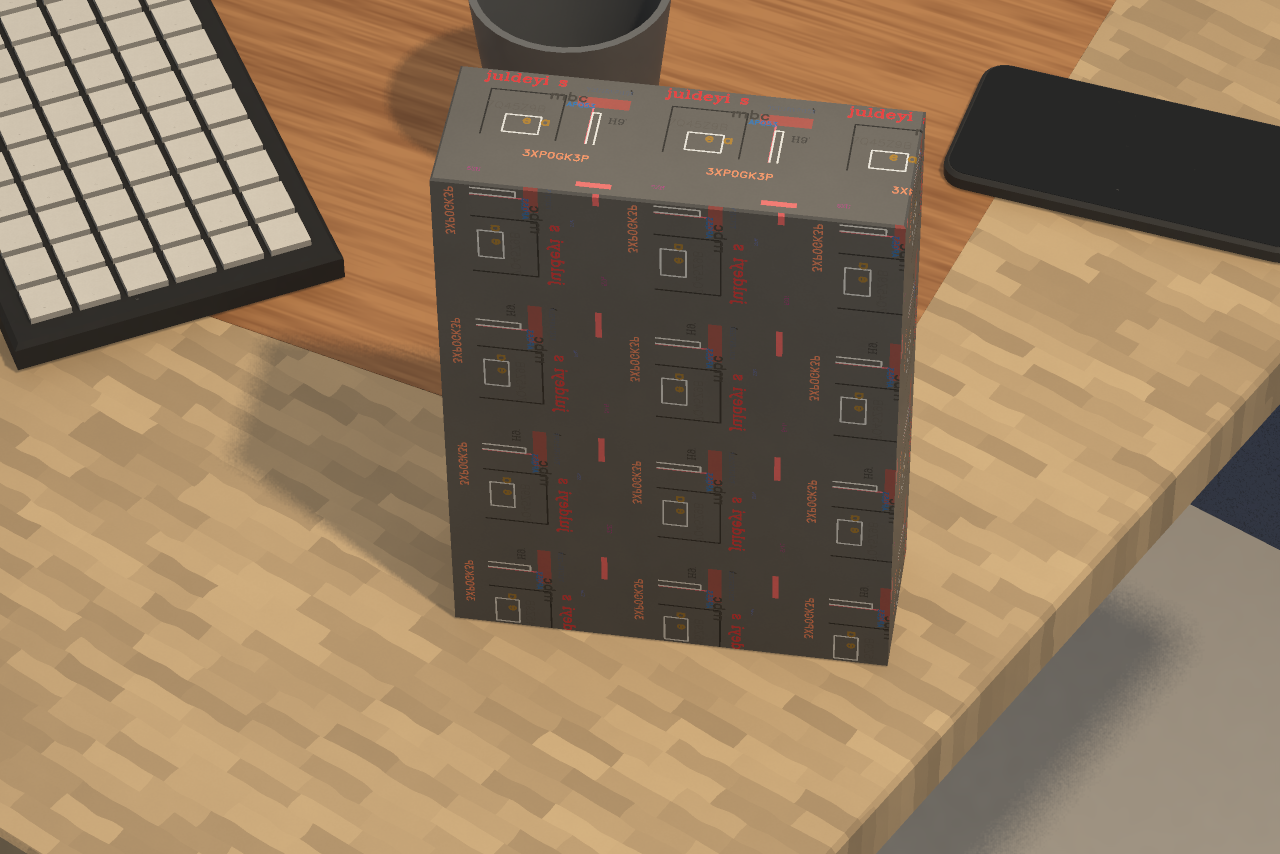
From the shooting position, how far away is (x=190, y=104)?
1857mm

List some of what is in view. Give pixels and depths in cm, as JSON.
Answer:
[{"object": "box", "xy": [677, 360], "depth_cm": 157.7}]

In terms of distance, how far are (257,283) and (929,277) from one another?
256 mm

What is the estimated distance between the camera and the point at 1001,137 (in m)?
1.848

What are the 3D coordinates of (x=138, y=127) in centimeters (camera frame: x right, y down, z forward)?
(-19.5, -11.7, 184.4)

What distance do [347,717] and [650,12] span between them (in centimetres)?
31.4

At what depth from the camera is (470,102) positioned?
1.559 m

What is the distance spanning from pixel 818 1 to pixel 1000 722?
2.627 feet

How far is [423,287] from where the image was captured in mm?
1806

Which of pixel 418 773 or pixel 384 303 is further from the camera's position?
pixel 384 303

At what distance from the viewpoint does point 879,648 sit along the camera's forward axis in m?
1.666

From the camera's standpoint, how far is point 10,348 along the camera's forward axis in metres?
1.777

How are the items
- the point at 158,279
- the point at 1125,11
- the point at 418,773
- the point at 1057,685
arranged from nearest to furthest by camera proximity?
the point at 418,773 → the point at 158,279 → the point at 1125,11 → the point at 1057,685

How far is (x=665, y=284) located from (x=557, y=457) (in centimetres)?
9.7

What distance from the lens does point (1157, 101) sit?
1861 mm

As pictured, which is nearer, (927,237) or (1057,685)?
(927,237)

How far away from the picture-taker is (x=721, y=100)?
1.558 m

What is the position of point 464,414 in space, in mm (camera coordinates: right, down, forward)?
(-60, -4, 1612)
